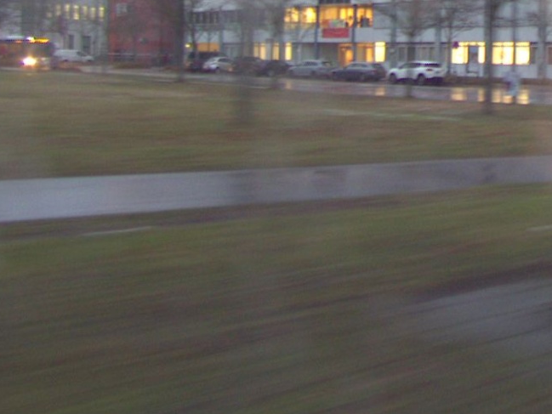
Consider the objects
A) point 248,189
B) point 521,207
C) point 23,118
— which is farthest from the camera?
point 23,118

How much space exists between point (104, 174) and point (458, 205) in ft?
12.9

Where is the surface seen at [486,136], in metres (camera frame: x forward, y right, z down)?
(13.40, 3.41, -1.07)

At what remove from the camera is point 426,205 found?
7.24 metres

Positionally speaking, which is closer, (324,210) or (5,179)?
(324,210)

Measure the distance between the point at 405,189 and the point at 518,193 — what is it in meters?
1.13

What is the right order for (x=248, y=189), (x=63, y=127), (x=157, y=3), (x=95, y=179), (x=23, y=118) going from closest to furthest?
(x=248, y=189) → (x=95, y=179) → (x=63, y=127) → (x=23, y=118) → (x=157, y=3)

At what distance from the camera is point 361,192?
8.44 metres

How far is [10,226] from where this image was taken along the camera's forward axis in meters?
6.86

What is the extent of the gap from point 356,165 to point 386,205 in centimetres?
287

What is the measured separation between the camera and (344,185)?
28.5ft

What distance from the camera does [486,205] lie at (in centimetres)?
720

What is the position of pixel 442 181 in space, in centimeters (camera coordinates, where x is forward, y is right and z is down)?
(895, 177, -25)

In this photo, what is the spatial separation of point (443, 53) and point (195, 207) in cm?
6517

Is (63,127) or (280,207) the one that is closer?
(280,207)

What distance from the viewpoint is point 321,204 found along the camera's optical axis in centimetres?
774

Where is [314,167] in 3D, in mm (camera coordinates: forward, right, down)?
(10171, 467, -448)

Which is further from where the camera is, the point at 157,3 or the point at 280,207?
the point at 157,3

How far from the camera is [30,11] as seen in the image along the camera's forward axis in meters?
57.4

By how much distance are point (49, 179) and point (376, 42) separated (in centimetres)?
6940

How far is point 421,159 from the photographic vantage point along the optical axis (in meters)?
11.0

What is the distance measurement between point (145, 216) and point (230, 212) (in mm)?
678

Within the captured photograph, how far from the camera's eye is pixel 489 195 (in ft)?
26.5
